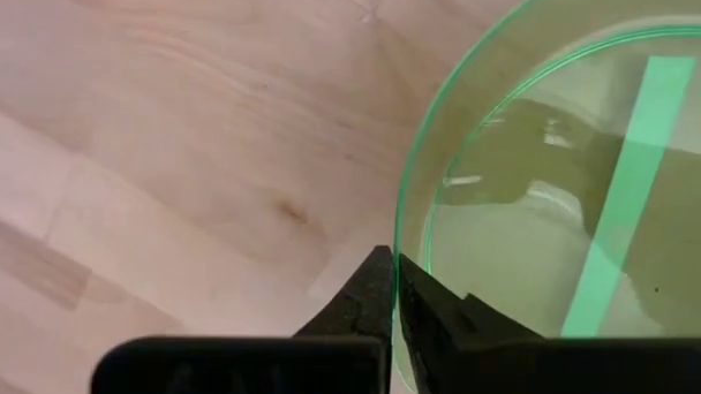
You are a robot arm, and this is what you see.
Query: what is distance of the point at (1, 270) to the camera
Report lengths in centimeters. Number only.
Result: 16.1
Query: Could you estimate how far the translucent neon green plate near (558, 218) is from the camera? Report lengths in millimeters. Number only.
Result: 121
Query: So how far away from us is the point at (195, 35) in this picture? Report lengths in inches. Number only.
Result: 4.5
